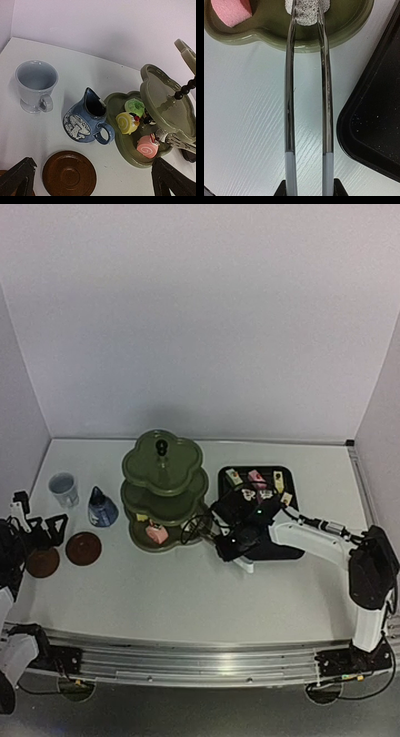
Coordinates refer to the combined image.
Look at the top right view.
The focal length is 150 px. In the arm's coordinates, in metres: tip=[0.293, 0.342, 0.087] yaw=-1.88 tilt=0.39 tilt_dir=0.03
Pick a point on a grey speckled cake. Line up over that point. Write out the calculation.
Grey speckled cake: pixel (306, 9)
Spot straight below the gripper: (321, 144)
Gap right in the picture ~ -0.010 m
Gap up in the picture ~ 0.145 m
Picture right, in the arm's axes = (cos(yaw), sin(yaw)) = (cos(-1.88), sin(-1.88)) = (-0.304, -0.953)
Picture up, in the arm's axes = (-sin(yaw), cos(yaw)) = (0.953, -0.304)
Move = gap right * picture right + gap up * picture up = -0.010 * (-0.304, -0.953) + 0.145 * (0.953, -0.304) = (0.141, -0.035) m
Goal = tip + move = (0.293, 0.342) + (0.141, -0.035) = (0.434, 0.307) m
Distance to move = sqrt(0.141**2 + (-0.035)**2) = 0.145 m
Lined up to begin with (within 0.02 m)? 0.145 >= 0.02, so no
